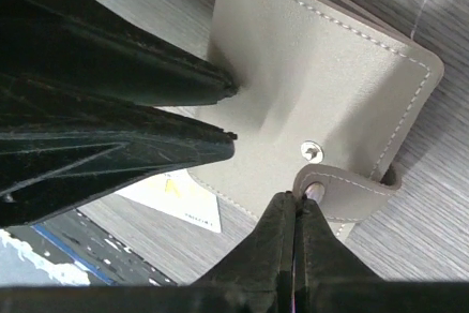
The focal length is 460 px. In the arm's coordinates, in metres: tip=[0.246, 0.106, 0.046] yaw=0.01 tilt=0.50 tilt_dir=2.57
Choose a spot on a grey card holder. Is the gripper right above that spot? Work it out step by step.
Grey card holder: pixel (337, 79)
Spot straight below the gripper: (320, 171)
Error right in the picture ~ 0.005 m
Error up in the picture ~ 0.036 m
Picture right, in the arm's axes = (cos(yaw), sin(yaw)) = (cos(0.01), sin(0.01)) = (1.000, 0.010)
Picture up, in the arm's axes = (-sin(yaw), cos(yaw)) = (-0.010, 1.000)
Move = error right * picture right + error up * picture up = 0.005 * (1.000, 0.010) + 0.036 * (-0.010, 1.000) = (0.005, 0.036) m
Goal = tip + move = (0.246, 0.106) + (0.005, 0.036) = (0.251, 0.142) m
Distance to move = sqrt(0.005**2 + 0.036**2) = 0.036 m
Lined up (within 0.02 m)? 0.036 >= 0.02, so no
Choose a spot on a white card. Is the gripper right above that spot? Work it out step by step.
White card: pixel (169, 192)
Spot straight below the gripper: (320, 171)
Error right in the picture ~ -0.097 m
Error up in the picture ~ -0.062 m
Picture right, in the arm's axes = (cos(yaw), sin(yaw)) = (cos(0.01), sin(0.01)) = (1.000, 0.010)
Picture up, in the arm's axes = (-sin(yaw), cos(yaw)) = (-0.010, 1.000)
Move = error right * picture right + error up * picture up = -0.097 * (1.000, 0.010) + (-0.062) * (-0.010, 1.000) = (-0.096, -0.063) m
Goal = tip + move = (0.246, 0.106) + (-0.096, -0.063) = (0.150, 0.043) m
Distance to move = sqrt((-0.096)**2 + (-0.063)**2) = 0.115 m
Lined up (within 0.02 m)? 0.115 >= 0.02, so no
